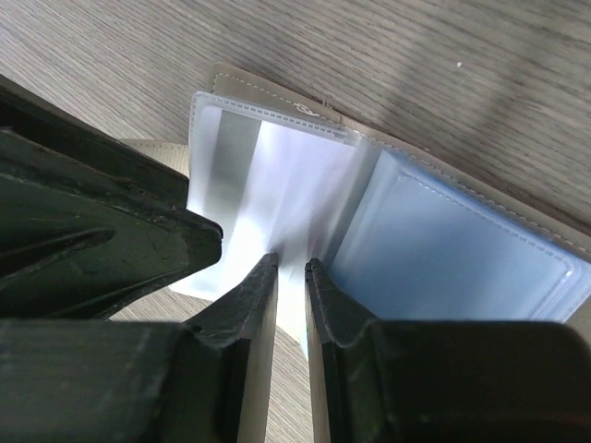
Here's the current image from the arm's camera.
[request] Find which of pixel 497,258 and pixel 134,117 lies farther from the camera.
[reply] Pixel 134,117.
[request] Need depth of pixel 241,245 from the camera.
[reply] 15.5 cm.
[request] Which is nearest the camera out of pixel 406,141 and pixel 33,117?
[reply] Pixel 33,117.
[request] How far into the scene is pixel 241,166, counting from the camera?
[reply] 13.6 cm.
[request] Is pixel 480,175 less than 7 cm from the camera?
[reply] Nope.
